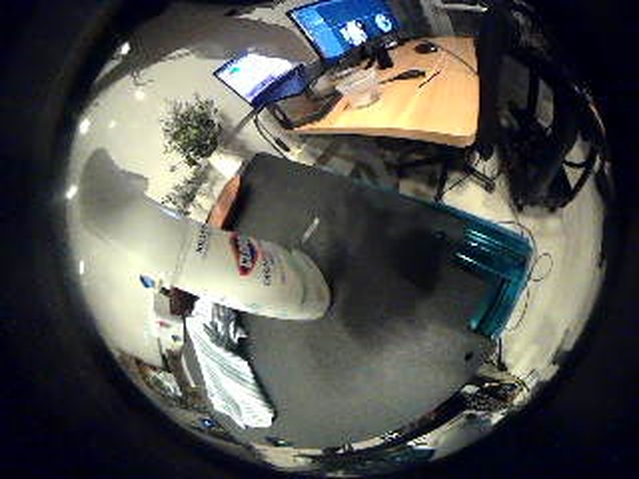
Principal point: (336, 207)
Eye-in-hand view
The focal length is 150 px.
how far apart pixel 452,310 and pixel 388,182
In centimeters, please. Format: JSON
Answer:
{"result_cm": 69.7}
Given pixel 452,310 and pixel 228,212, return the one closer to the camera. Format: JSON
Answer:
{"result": "pixel 452,310"}
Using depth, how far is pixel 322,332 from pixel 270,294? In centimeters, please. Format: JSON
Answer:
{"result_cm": 9.8}
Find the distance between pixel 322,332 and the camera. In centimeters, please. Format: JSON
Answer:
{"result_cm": 14.2}
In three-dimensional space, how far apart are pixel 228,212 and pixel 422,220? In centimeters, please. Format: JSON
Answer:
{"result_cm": 46.5}
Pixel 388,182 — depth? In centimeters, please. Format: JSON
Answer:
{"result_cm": 74.6}
